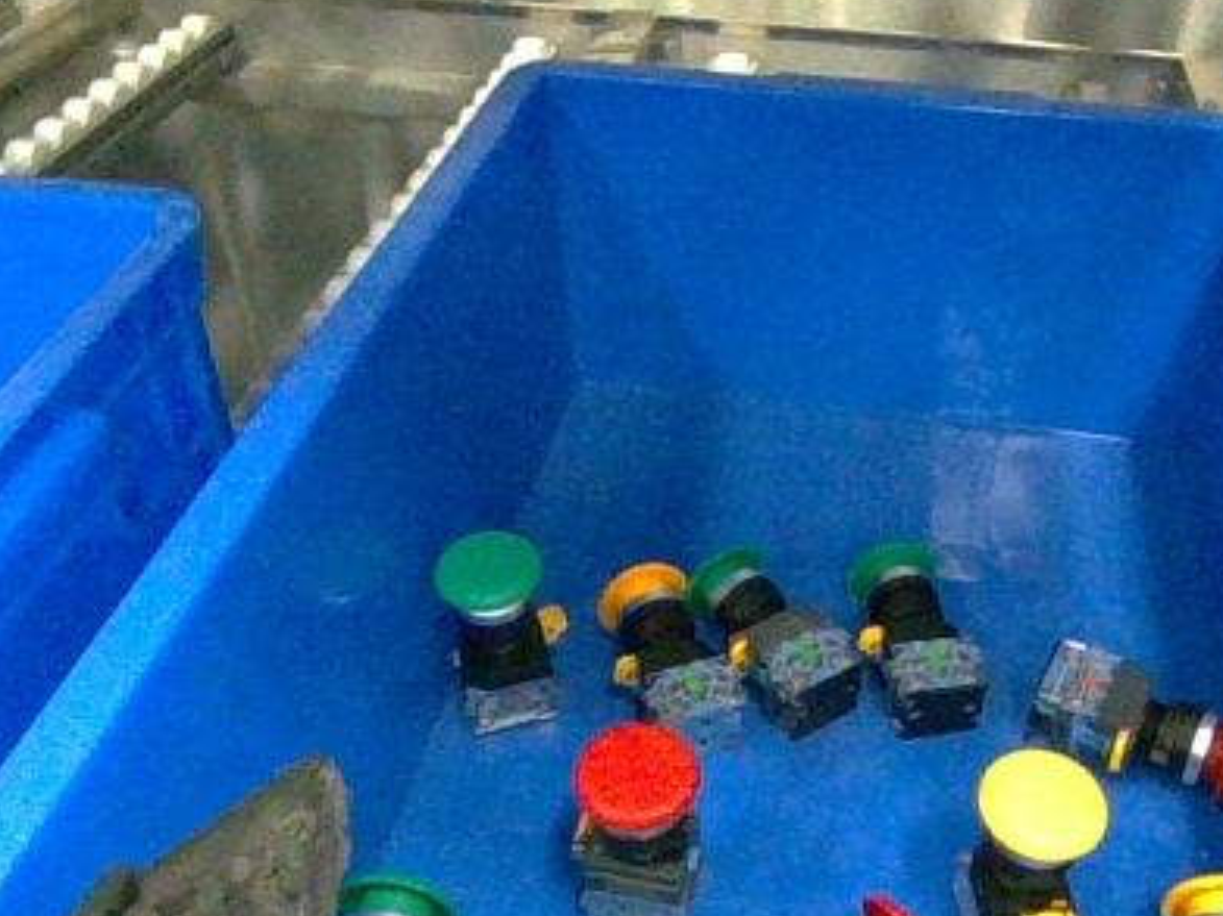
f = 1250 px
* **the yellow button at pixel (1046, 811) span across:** 41 mm
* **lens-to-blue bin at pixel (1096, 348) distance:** 624 mm
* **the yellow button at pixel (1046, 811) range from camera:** 395 mm
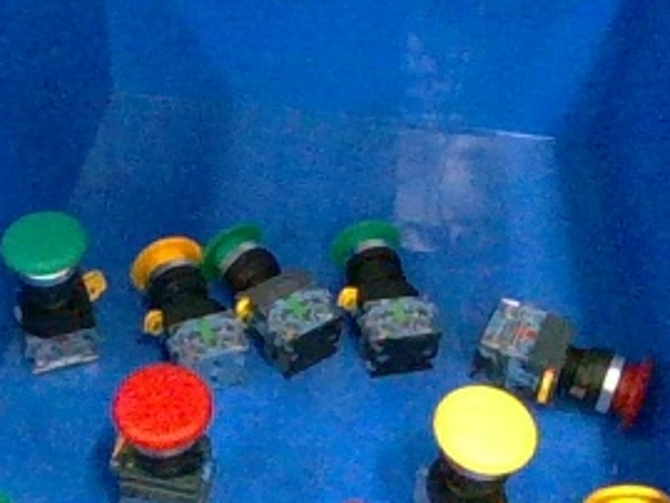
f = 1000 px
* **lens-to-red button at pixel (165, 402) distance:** 397 mm
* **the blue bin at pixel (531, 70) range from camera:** 625 mm
